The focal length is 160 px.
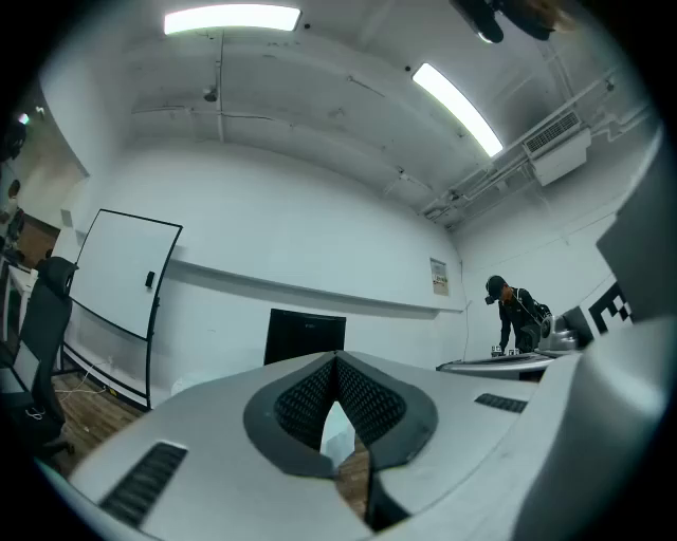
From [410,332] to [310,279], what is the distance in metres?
1.39

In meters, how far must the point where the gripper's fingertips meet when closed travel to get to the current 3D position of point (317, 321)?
0.73

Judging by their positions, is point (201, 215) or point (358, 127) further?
point (358, 127)

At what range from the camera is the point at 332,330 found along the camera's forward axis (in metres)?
0.81

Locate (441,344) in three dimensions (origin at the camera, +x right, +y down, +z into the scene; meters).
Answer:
(1.465, 1.070, 1.956)

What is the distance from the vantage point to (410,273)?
6.229 feet

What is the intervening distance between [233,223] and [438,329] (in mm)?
2783

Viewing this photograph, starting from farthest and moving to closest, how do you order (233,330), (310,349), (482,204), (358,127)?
(482,204), (358,127), (233,330), (310,349)

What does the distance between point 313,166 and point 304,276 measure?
1440 mm

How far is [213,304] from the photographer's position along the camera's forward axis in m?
1.11

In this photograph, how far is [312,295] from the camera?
147.1cm

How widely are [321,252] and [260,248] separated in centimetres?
54.1

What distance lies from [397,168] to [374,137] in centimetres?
46.7

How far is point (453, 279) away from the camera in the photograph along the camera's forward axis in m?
2.30

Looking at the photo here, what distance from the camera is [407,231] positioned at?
6.960ft

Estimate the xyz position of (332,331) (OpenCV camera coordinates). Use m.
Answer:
(-0.038, 0.319, 0.811)

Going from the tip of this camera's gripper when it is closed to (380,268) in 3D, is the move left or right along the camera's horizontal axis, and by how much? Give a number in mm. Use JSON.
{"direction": "right", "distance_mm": 434}

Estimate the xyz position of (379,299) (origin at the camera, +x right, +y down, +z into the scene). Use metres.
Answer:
(0.402, 0.293, 1.595)

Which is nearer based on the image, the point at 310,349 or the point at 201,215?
the point at 310,349

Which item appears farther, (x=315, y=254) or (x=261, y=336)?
(x=315, y=254)

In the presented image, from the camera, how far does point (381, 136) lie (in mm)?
1558

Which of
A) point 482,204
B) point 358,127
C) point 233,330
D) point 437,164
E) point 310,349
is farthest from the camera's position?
point 482,204

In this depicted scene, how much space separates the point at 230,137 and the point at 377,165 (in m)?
1.87

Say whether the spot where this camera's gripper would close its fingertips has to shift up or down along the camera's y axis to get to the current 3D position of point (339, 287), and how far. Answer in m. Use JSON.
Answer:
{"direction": "down", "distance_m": 0.102}

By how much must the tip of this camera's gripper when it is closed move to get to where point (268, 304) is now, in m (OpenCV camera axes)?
(-0.625, 0.238, 1.180)

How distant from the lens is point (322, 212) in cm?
162.5

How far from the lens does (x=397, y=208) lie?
2184 millimetres
